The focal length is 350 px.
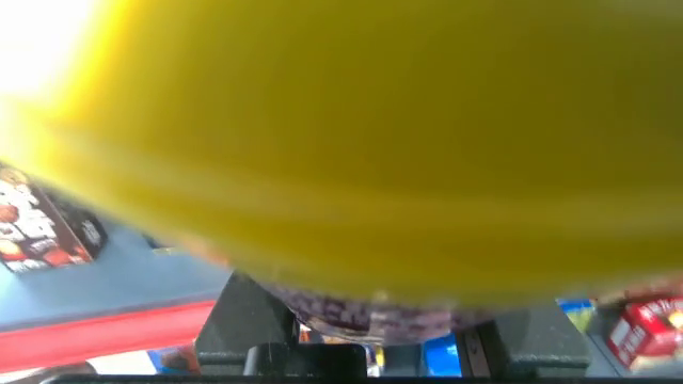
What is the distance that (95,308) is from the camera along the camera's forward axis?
0.322m

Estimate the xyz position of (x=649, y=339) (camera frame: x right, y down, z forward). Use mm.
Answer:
(516, 242, 580)

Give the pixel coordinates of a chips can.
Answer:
(353,139)

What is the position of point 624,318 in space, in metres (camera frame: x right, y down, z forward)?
(0.507, 0.220, 0.618)

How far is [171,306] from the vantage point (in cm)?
32.3

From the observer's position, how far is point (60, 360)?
32.5cm

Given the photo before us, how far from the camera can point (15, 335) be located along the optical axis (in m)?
0.313

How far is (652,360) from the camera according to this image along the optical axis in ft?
2.011

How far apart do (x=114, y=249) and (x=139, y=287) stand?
7.8cm

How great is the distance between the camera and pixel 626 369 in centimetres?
61.2

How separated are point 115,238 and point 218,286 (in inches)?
6.25

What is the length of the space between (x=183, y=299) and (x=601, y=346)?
0.742 metres

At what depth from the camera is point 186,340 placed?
33.3cm

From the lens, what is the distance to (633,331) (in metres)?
0.603

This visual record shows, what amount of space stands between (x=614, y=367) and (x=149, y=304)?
2.522 feet
